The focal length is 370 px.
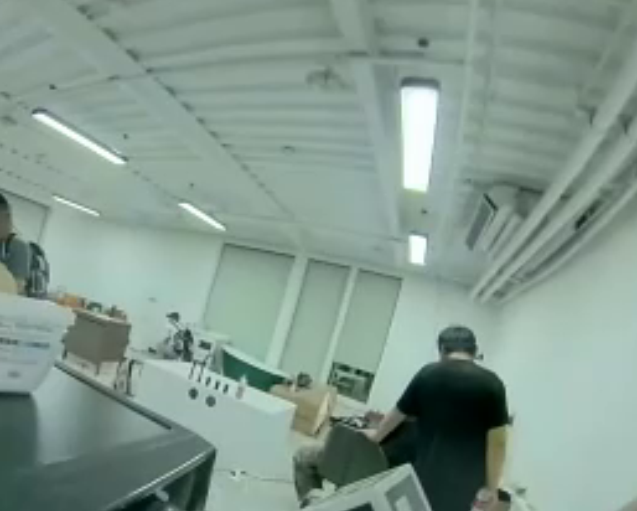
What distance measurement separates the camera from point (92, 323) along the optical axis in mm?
4006

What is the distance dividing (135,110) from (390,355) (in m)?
3.917

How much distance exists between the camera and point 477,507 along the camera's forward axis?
5.469 ft

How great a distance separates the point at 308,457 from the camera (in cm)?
234.3

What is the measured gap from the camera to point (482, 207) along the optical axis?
3.271 meters

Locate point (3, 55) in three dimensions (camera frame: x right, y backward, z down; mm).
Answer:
(-2509, -2408, -1921)

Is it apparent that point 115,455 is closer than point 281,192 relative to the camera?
Yes

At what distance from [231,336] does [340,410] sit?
5.390 feet

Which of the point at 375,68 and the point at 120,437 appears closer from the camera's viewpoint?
the point at 120,437

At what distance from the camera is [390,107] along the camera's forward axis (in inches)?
99.82

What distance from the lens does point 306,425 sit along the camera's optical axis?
410.2 cm

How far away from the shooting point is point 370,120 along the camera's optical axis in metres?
2.510

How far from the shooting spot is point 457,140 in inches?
104.64

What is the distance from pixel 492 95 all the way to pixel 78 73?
10.127 ft

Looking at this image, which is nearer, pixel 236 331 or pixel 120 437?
pixel 120 437

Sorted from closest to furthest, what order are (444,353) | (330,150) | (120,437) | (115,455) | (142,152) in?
(115,455) < (120,437) < (444,353) < (330,150) < (142,152)

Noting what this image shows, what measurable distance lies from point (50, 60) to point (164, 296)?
300.8 centimetres

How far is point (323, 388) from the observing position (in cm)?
436.6

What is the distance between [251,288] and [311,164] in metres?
1.732

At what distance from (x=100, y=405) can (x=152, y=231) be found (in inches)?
189.77

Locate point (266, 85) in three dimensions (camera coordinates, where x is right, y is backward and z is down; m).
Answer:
(-0.327, -2.705, -1.243)

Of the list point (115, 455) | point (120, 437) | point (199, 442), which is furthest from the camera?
point (199, 442)

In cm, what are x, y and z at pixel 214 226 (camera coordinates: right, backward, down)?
(-131.8, -477.0, -39.8)
